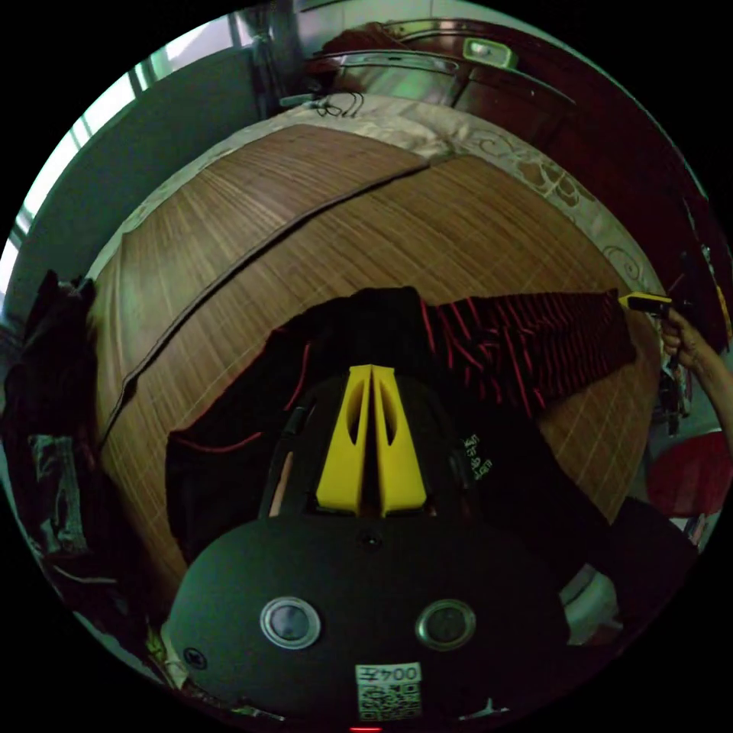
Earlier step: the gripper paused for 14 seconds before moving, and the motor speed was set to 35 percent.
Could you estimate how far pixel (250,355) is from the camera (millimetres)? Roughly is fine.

Approximately 288 mm.

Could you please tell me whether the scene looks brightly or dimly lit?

The scene looks rather dimly lit, with brighter light at the upper left.

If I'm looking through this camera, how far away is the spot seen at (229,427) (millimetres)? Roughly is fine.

That's 262 mm.

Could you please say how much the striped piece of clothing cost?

Sorry, the photo can't tell me.

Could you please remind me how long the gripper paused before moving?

The gripper paused for 14 seconds.

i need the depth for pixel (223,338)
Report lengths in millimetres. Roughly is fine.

Close to 293 mm.

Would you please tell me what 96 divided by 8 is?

96 divided by 8 is 12.

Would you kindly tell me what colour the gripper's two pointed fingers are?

The gripper's two pointed fingers are yellow.

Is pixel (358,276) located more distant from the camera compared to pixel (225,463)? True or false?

True.

